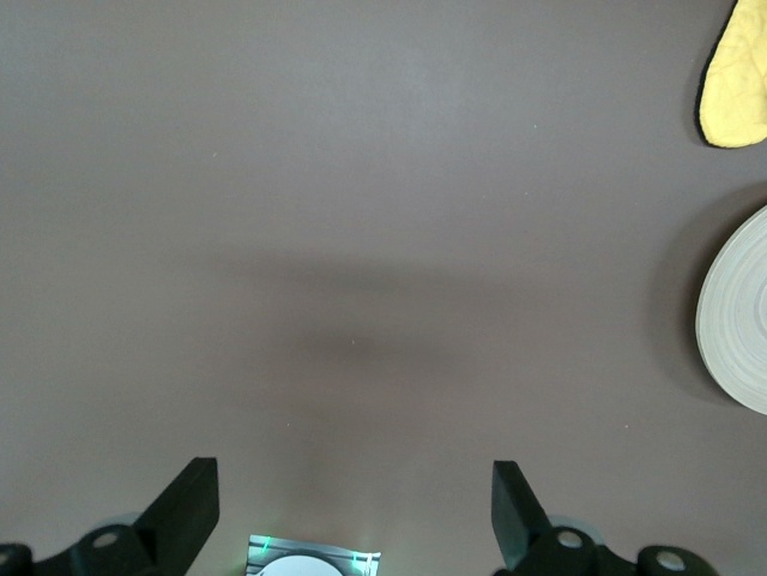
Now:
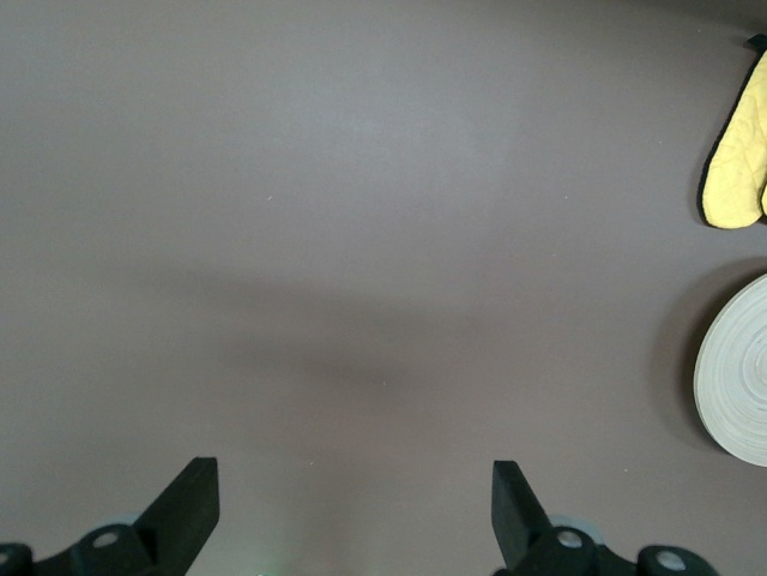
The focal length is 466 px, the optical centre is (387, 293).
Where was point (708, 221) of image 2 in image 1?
[708, 140]
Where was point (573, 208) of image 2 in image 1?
[544, 138]
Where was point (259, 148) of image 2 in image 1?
[198, 102]
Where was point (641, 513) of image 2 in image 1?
[646, 470]
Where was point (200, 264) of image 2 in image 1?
[155, 228]
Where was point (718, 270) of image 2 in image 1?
[724, 198]
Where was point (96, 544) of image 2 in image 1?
on the gripper
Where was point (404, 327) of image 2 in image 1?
[368, 281]
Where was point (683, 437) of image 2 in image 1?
[691, 388]
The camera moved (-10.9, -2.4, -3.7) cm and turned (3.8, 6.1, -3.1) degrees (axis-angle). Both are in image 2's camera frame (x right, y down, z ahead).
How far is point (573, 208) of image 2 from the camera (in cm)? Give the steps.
Match in image 1: (544, 138)
Lens distortion: small
With the camera's turn undone = (544, 138) rotated by (-3.8, -6.1, 3.1) degrees = (495, 183)
Shift in x = 495 − 573 = -78 px
Pixels from centre = 495 − 387 = 108 px
Depth = (focal length × move right − pixels from centre × move ahead) / shift = (466 × (-10.9) − 108 × (-3.7)) / (-78) = (-5079.4 − (-399.6)) / (-78) = -4679.8 / (-78) = 60.0 cm
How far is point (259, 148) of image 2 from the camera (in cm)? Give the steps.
Match in image 1: (198, 102)
Lens distortion: small
With the camera's turn undone = (198, 102) rotated by (-3.8, -6.1, 3.1) degrees = (154, 117)
Shift in x = 154 − 259 = -105 px
Pixels from centre = 154 − 387 = -233 px
Depth = (focal length × move right − pixels from centre × move ahead) / shift = (466 × (-10.9) − (-233) × (-3.7)) / (-105) = (-5079.4 − 862.1) / (-105) = -5941.5 / (-105) = 56.6 cm
